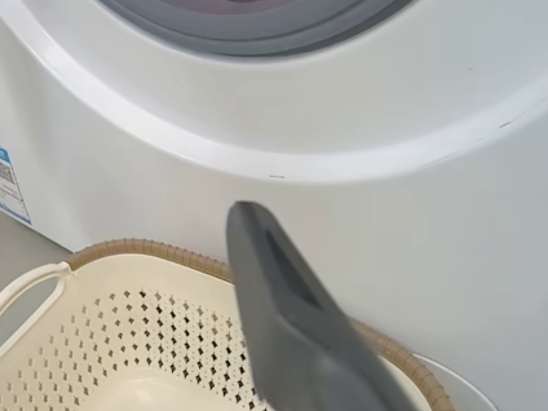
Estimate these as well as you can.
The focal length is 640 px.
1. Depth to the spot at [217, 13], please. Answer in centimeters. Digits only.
37.3
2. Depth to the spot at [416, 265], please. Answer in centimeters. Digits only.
39.2
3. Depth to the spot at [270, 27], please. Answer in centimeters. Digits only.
35.3
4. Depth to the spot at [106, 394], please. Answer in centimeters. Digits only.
53.6
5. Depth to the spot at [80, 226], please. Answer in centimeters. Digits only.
59.1
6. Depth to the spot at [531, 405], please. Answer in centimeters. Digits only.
41.6
